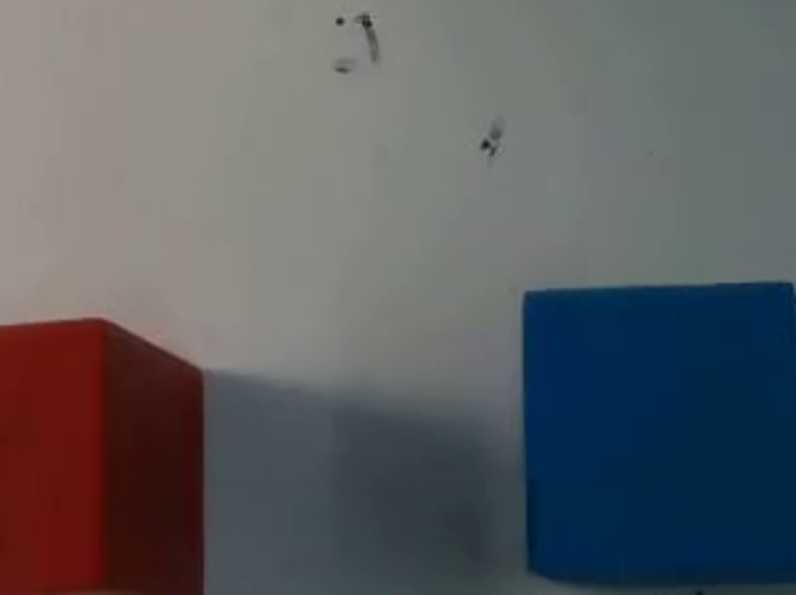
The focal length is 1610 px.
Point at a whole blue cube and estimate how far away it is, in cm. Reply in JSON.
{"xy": [665, 390], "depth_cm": 28.4}
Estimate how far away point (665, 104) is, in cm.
34.7
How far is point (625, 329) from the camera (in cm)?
28.7
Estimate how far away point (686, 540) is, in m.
0.28
